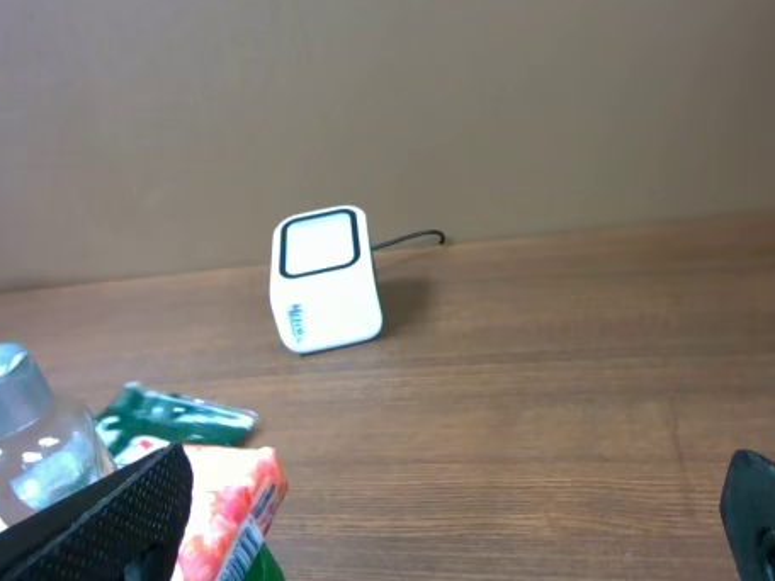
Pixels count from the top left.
If a crop mistakenly cut the bottle at pixel (33, 456) out of the photo, which half was removed, right or left?
Answer:
left
If the bottle at pixel (33, 456) were pushed directly away from the centre of the photo, which way would it move in the image, left or right?
Answer:
left
